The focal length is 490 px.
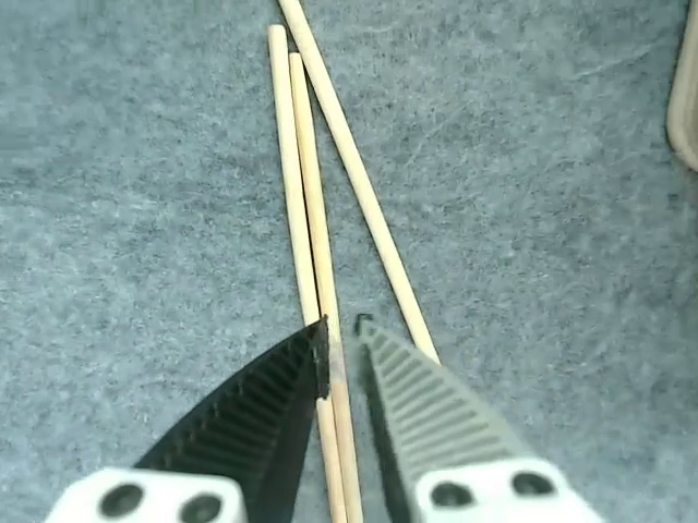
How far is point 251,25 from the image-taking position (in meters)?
0.154

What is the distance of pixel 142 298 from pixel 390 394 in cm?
10.3

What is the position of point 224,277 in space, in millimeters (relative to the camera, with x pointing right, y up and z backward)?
(-42, -5, -165)

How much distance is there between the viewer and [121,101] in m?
0.158

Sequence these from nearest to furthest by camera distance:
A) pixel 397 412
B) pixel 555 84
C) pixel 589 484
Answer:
pixel 397 412, pixel 555 84, pixel 589 484

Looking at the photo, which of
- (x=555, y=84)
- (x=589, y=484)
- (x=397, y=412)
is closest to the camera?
(x=397, y=412)

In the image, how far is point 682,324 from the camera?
16.3 centimetres

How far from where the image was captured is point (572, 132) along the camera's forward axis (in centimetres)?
15.5

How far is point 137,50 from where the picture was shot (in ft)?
0.510

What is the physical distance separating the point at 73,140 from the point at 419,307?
12.5 centimetres

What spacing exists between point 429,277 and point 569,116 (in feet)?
0.218

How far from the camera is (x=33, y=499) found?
0.587 ft

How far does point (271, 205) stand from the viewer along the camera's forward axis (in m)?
0.161

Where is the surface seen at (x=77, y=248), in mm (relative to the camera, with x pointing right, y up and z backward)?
(-90, 4, -165)

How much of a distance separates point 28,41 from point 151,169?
55mm

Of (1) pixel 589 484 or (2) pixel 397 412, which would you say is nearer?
(2) pixel 397 412

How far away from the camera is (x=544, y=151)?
0.156 m

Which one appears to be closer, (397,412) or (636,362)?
(397,412)

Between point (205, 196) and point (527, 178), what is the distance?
0.104 metres

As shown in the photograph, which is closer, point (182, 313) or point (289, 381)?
point (289, 381)

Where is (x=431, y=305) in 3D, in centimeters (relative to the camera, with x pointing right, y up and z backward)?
(2.8, -1.5, -16.5)

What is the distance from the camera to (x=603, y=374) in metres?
0.166

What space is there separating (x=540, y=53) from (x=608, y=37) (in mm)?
21
